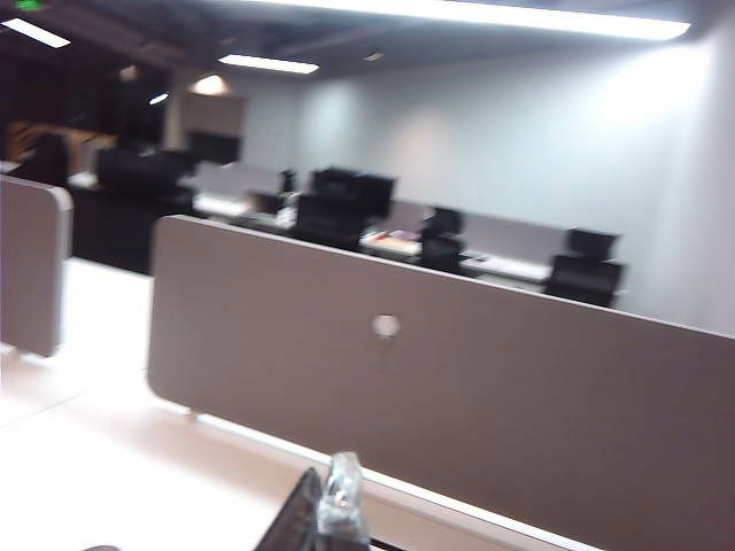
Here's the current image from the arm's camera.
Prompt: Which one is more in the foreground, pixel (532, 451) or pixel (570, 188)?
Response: pixel (532, 451)

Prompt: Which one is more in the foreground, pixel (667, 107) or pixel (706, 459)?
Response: pixel (706, 459)

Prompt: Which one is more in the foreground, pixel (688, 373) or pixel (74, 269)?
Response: pixel (688, 373)

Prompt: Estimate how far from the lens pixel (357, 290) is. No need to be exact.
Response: approx. 76 centimeters

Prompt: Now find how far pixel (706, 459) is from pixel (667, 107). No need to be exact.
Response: approx. 318 centimeters

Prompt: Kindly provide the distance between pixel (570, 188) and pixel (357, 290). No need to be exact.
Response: approx. 311 centimeters

